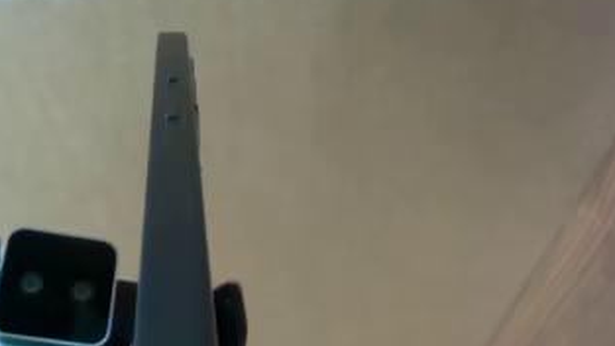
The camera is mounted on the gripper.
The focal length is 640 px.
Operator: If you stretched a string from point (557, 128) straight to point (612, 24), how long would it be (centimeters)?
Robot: 10.2
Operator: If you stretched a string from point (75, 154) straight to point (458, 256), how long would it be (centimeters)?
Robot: 41.0
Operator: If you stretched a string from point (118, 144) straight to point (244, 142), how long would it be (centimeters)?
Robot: 10.4
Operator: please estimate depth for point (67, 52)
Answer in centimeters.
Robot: 43.6
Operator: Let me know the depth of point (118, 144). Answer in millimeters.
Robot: 508
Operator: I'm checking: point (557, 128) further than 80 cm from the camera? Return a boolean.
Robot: False
